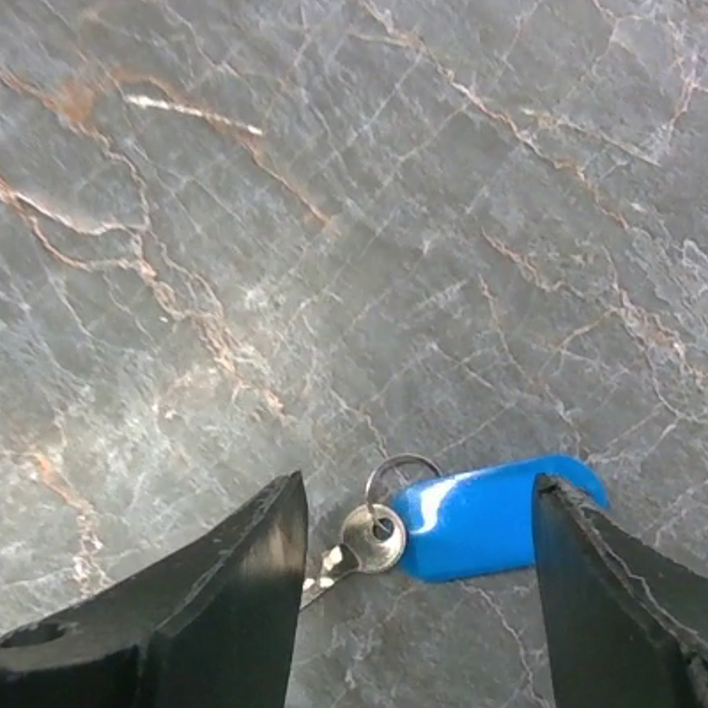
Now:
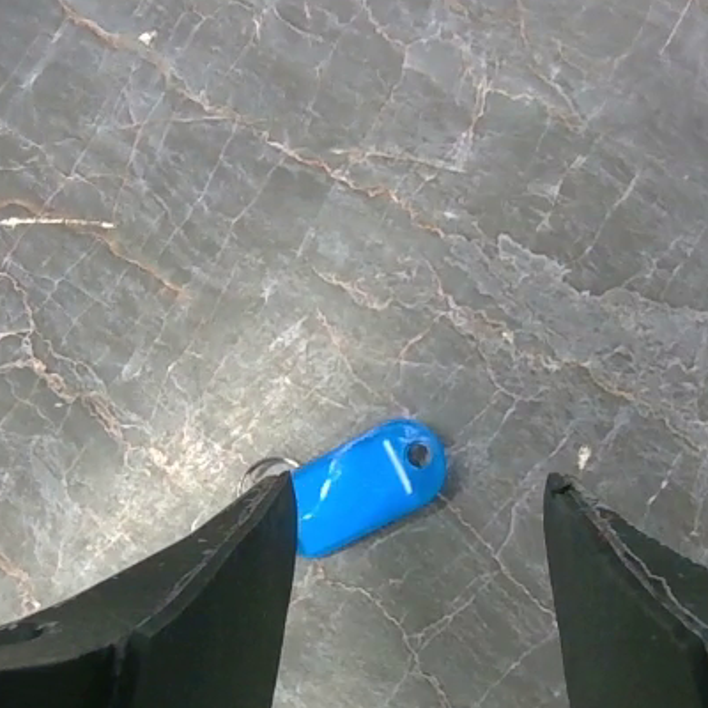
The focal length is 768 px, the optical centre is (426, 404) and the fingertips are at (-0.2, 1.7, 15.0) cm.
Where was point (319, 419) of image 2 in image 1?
[463, 395]
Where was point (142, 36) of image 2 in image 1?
out of view
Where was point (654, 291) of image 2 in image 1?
out of view
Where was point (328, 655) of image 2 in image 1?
[433, 659]
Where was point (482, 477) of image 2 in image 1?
[630, 492]
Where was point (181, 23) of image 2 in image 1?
out of view
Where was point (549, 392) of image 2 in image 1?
out of view
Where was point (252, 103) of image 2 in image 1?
[441, 37]
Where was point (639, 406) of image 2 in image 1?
out of view
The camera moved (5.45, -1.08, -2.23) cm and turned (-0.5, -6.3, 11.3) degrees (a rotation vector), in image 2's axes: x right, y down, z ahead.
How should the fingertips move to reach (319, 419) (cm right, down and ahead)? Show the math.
Match in image 1: (463, 395)
Lens distortion: small
Without the rotation = (463, 395) rotated by (0.5, 6.3, -11.3) degrees = (545, 373)
Parallax in x = 545 − 319 = 226 px
Pixels from centre = 545 − 426 = 119 px
Depth = (focal length × move right − pixels from centre × move ahead) / parallax = (768 × 5.45 − 119 × (-2.23)) / 226 = (4185.6 − (-265.37)) / 226 = 4450.97 / 226 = 19.7 cm
Right of the camera = (x − centre x) × depth / focal length = (319 − 426) × 19.7 / 768 = -2.7 cm
Down from the camera = (y − centre y) × depth / focal length = (419 − 404) × 19.7 / 768 = 0.4 cm
Offset = (right, down, depth) − fingertips = (-2.7, 0.4, 19.7) − (-0.2, 1.7, 15.0) = (-2.5, -1.3, 4.7) cm
Between the fingers? no
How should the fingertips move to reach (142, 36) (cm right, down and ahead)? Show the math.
Match in image 1: out of view, so can't triangulate
Depth by eye ≈ 21.6 cm
Right of the camera ≈ -8.1 cm
Down from the camera ≈ -10.5 cm
Offset = (right, down, depth) − fingertips = (-8.1, -10.5, 21.6) − (-0.2, 1.7, 15.0) = (-7.9, -12.2, 6.6) cm
Between the fingers? no
